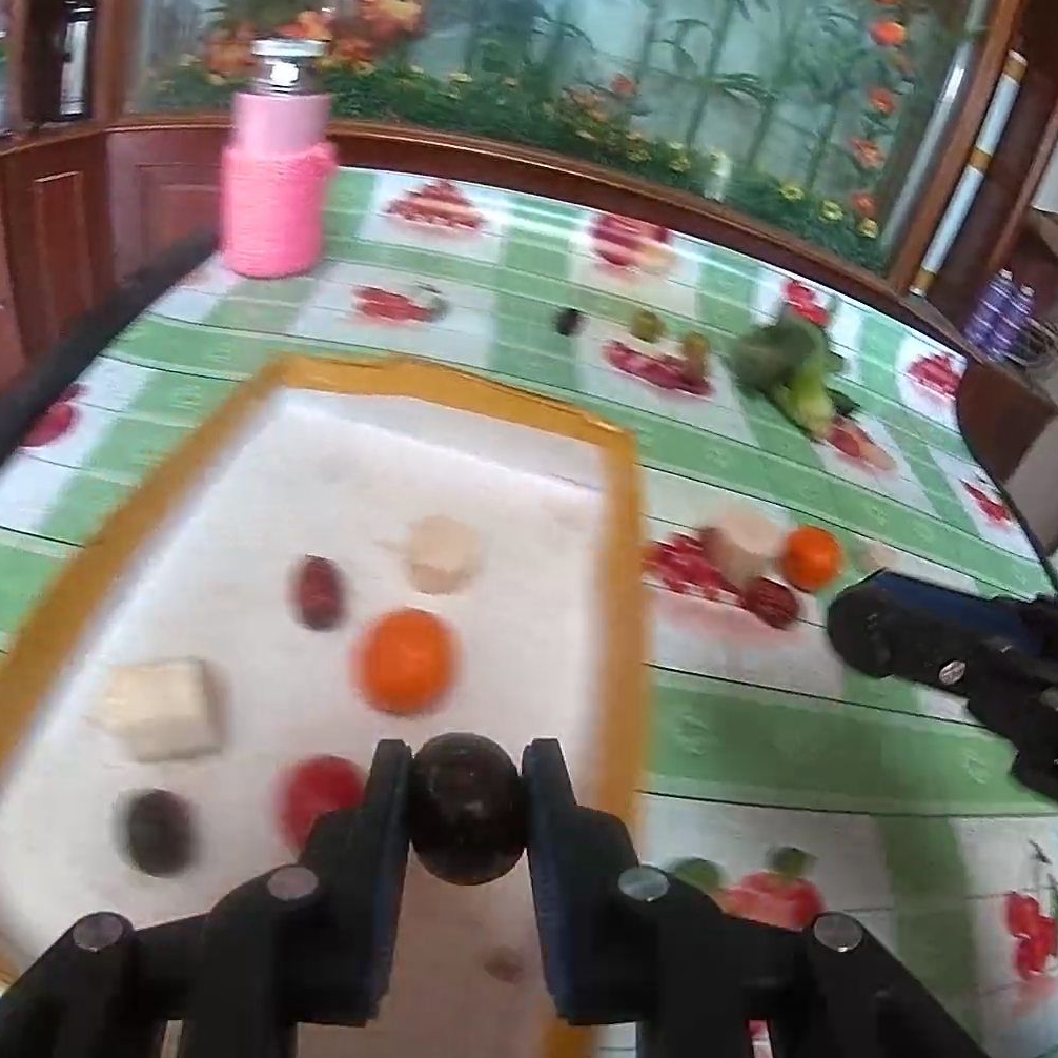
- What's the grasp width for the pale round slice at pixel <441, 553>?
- 3.0 centimetres.
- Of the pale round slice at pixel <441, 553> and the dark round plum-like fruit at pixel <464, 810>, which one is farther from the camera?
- The pale round slice.
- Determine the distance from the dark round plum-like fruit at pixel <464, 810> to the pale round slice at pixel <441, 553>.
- 16.3 centimetres.
